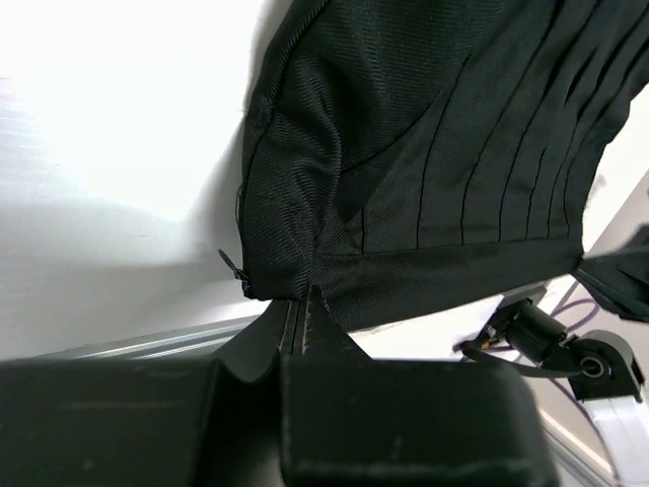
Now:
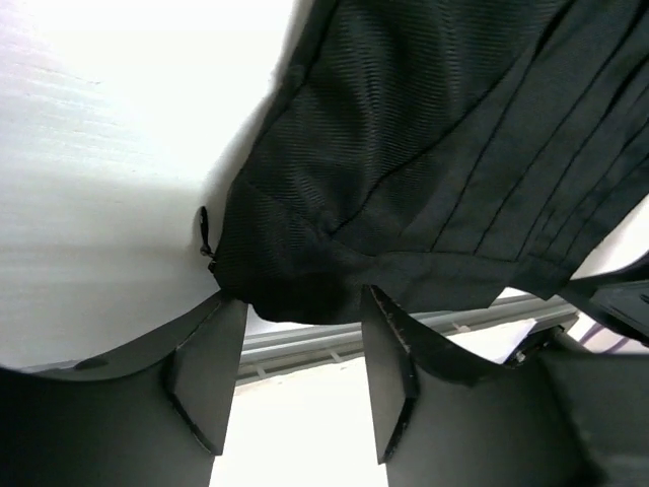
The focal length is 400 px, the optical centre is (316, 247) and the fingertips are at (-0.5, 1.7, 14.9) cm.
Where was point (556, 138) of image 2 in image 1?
[501, 124]
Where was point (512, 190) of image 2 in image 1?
[470, 176]
